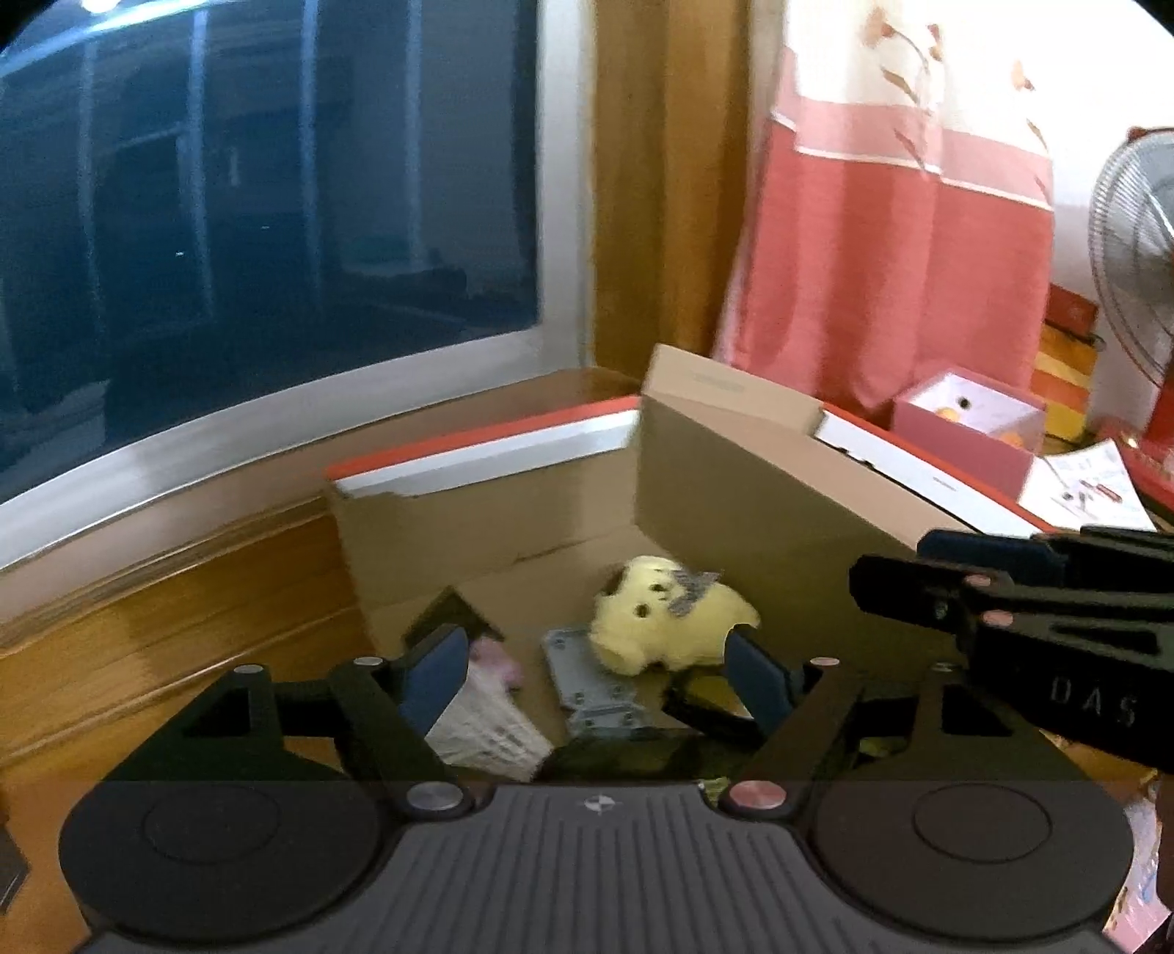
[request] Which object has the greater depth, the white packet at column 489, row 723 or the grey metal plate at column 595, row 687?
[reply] Checking the white packet at column 489, row 723 against the grey metal plate at column 595, row 687, the farther from the camera turns out to be the grey metal plate.
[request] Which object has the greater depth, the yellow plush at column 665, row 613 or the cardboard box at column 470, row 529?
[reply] Checking the yellow plush at column 665, row 613 against the cardboard box at column 470, row 529, the farther from the camera turns out to be the cardboard box.
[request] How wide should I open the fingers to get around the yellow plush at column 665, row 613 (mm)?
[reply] The width of the yellow plush at column 665, row 613 is 83 mm.
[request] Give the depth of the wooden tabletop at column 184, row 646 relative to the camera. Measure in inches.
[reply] In this image, the depth of the wooden tabletop at column 184, row 646 is roughly 11 in.
